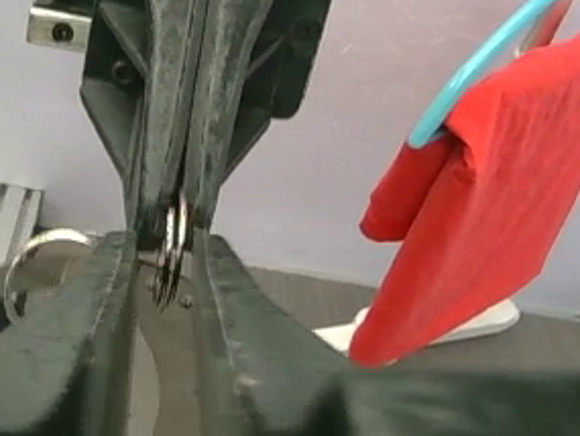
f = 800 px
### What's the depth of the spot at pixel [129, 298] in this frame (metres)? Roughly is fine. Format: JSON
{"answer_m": 0.12}

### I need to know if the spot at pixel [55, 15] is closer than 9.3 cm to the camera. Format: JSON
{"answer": false}

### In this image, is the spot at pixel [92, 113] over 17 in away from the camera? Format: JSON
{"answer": false}

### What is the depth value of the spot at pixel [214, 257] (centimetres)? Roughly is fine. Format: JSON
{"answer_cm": 13}

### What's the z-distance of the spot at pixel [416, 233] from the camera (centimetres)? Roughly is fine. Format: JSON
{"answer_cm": 57}

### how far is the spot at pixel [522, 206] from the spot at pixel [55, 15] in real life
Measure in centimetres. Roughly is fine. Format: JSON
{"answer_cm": 51}

